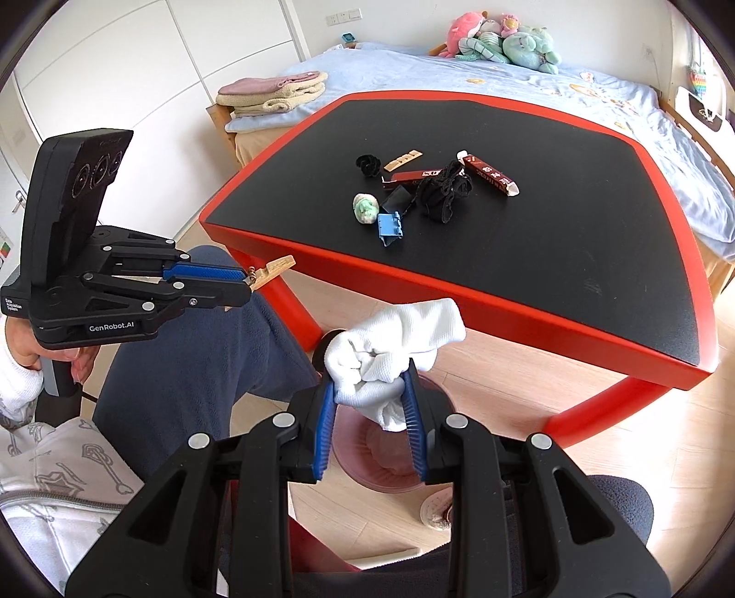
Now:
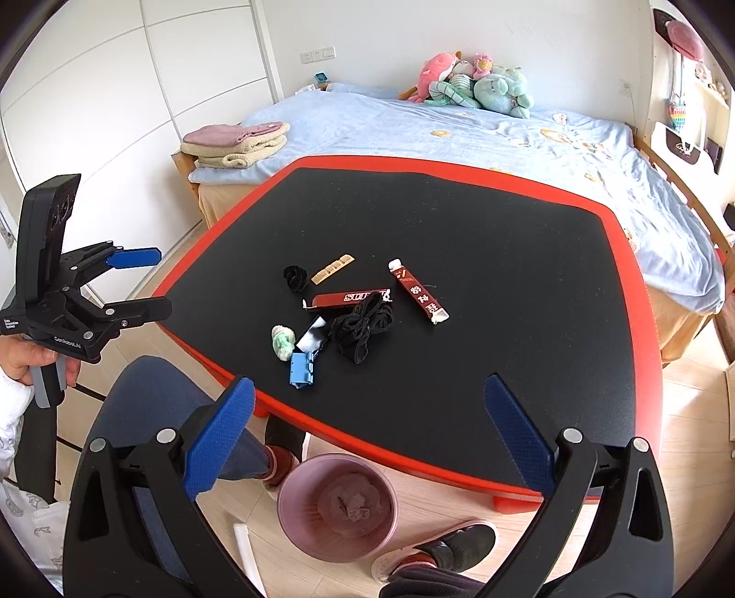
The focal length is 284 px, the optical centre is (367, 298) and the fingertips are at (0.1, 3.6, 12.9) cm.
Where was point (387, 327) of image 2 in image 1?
[467, 194]
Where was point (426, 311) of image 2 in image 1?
[501, 183]
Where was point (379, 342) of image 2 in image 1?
[458, 212]
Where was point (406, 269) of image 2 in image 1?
[474, 156]
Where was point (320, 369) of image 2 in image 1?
[406, 231]
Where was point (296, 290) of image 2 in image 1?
[371, 175]
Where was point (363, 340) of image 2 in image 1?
[448, 200]
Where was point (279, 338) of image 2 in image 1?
[362, 204]
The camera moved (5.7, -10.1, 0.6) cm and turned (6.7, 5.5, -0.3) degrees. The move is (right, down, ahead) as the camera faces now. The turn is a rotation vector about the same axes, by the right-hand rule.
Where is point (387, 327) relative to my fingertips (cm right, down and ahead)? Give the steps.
Match in image 1: (467, 194)
Lens distortion: too large to triangulate
Depth ≈ 27.5 cm
Right of the camera = (x - centre x) · depth / focal length = (387 - 367) · 27.5 / 284 = 1.9 cm
Down from the camera = (y - centre y) · depth / focal length = (327 - 298) · 27.5 / 284 = 2.8 cm
From the fingertips = (right, down, depth) - fingertips = (1.9, 2.8, 27.5) - (0.1, 3.6, 12.9) = (1.8, -0.8, 14.6) cm
Would closing now pinch that exact spot? no
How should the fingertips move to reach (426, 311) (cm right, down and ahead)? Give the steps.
Match in image 1: (501, 183)
Lens distortion: too large to triangulate
Depth ≈ 27.4 cm
Right of the camera ≈ 5.9 cm
Down from the camera ≈ 1.3 cm
From the fingertips = (right, down, depth) - fingertips = (5.9, 1.3, 27.4) - (0.1, 3.6, 12.9) = (5.8, -2.3, 14.5) cm
Would closing now pinch that exact spot? no
